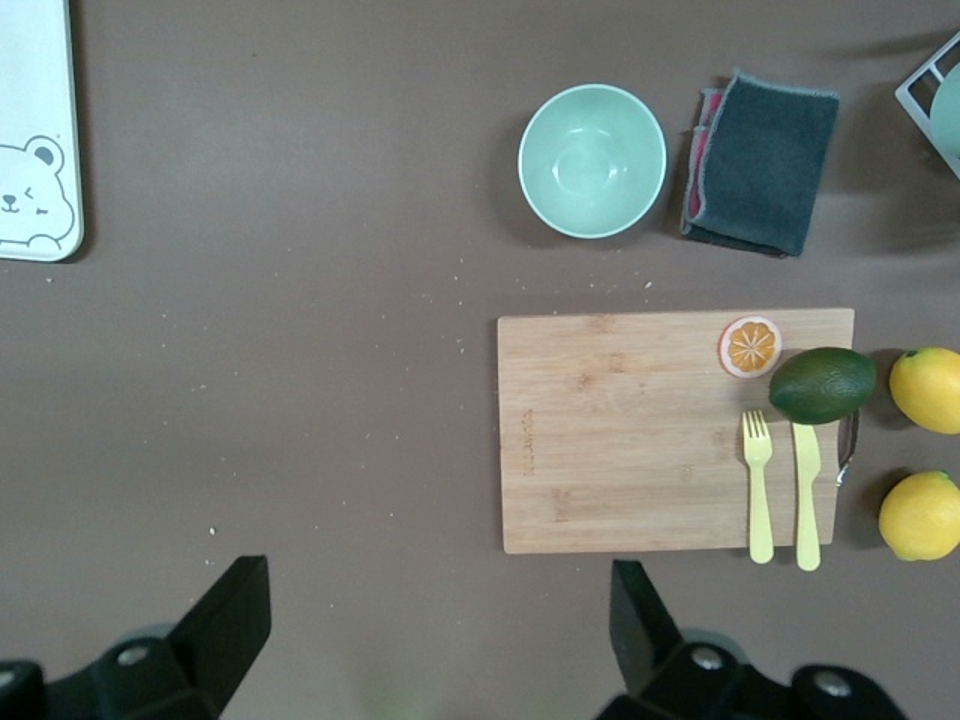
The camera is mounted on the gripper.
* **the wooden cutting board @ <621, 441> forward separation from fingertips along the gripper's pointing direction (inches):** 15.2
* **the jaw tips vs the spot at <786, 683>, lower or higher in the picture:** higher
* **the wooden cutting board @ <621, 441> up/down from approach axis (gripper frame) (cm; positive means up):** -6.1
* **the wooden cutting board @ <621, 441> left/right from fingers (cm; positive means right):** 14.6
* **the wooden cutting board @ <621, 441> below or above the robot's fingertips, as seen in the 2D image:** above
